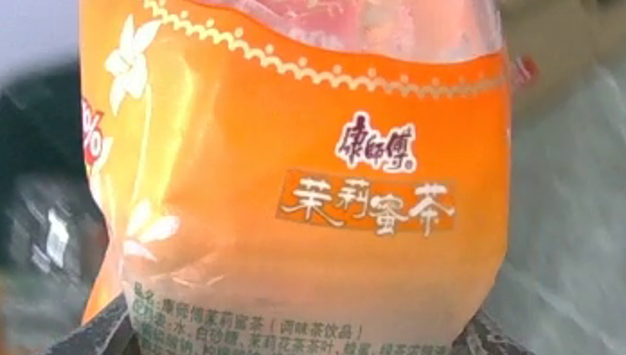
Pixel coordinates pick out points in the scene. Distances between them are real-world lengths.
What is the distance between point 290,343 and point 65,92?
20.87 inches

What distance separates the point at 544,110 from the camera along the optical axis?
30.95 inches

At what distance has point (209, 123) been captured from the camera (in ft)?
0.34

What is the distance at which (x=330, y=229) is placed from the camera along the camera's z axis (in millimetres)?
105

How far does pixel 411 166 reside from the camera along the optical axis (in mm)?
109

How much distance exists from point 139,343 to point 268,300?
0.02 metres

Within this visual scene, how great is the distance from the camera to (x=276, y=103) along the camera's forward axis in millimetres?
105

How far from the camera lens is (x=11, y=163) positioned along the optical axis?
620mm

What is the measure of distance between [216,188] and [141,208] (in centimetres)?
1.2

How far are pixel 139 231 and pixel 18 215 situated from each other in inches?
21.05

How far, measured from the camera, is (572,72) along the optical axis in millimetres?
767

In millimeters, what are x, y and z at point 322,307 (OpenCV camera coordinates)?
(1, 18, 108)

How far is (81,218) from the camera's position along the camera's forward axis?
0.60 metres

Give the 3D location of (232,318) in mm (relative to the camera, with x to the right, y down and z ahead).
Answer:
(-11, 19, 107)

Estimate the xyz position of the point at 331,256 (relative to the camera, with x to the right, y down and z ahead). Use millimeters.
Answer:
(3, 11, 106)

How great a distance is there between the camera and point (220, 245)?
4.10 inches

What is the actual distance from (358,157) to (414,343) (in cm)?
3.0
